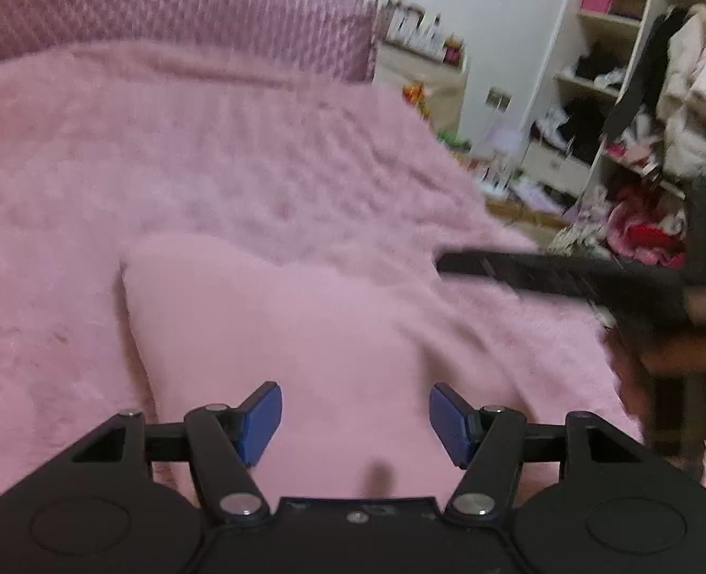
<question>Is the quilted mauve headboard seen at (134, 15) nearer than 0.4 meters to the camera or not? Reply YES or NO.</question>
<answer>NO.</answer>
<question>Let me know the depth of the fluffy pink blanket seen at (187, 158). (in meters) Tell me briefly.</question>
<answer>Looks like 0.68 meters.</answer>
<question>What is the distance between the camera and the low cabinet seen at (422, 78)? (in meters) Tell me briefly.</question>
<answer>Estimated at 1.40 meters.</answer>
